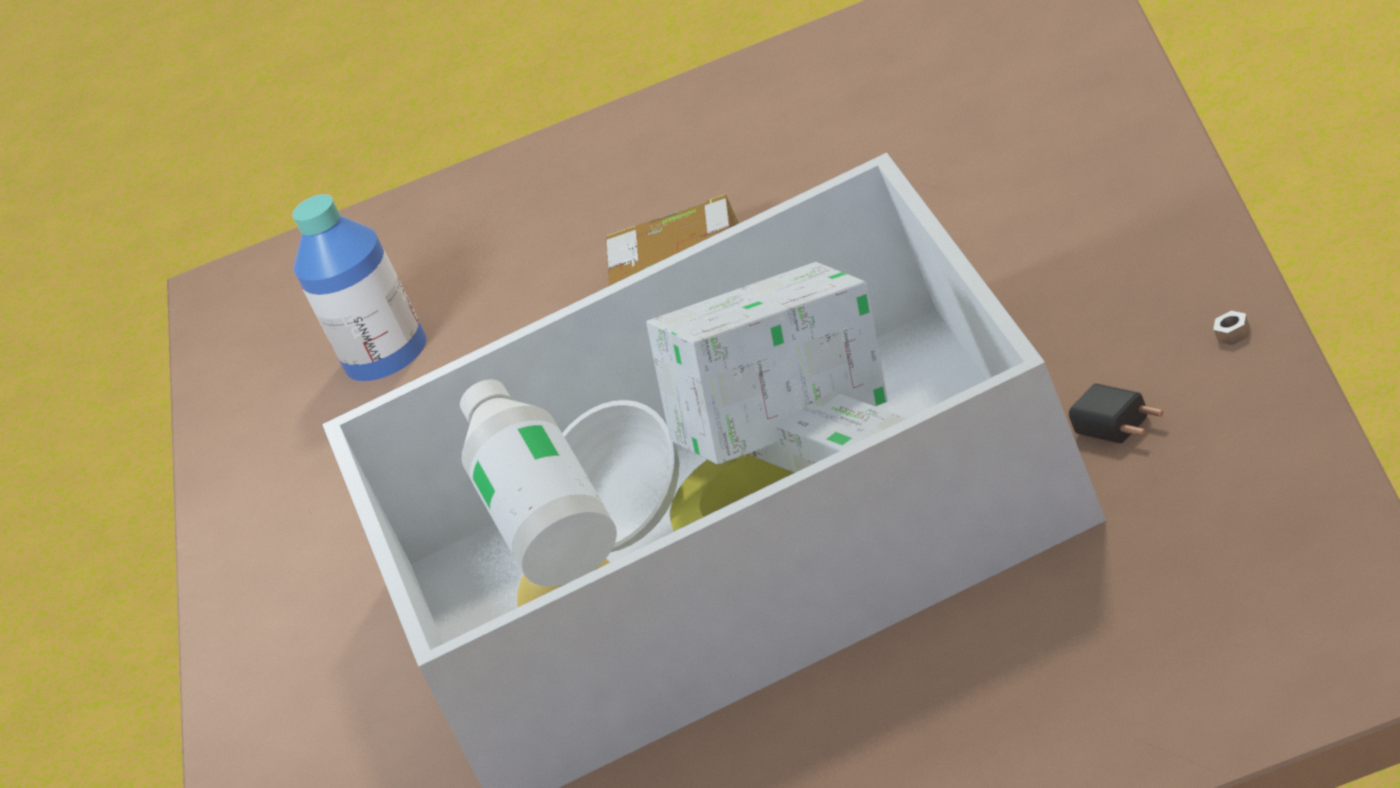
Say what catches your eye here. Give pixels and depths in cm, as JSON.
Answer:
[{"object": "box", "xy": [764, 358], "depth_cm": 237.4}, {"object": "plug", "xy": [1110, 413], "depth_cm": 239.2}]

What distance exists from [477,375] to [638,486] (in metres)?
0.136

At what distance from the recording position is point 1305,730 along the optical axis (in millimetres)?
2128

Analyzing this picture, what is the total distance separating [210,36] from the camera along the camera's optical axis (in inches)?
201.95

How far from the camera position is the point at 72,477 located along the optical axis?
434.0 cm

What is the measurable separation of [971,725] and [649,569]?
0.206m

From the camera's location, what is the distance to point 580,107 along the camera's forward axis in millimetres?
4604

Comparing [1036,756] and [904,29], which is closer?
[1036,756]

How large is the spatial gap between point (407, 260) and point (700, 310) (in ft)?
1.802

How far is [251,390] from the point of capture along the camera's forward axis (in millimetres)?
2834

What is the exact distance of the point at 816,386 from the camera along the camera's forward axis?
7.860 feet

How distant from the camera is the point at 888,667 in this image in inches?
90.74

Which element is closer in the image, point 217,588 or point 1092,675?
point 1092,675

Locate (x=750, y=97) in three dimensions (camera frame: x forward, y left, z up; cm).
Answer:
(291.5, -3.7, 21.9)

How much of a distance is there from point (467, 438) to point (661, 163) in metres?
0.540

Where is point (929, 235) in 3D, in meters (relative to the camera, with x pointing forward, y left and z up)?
(2.439, -0.142, 0.098)

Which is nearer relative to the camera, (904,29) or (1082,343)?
(1082,343)

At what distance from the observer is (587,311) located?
2.520m
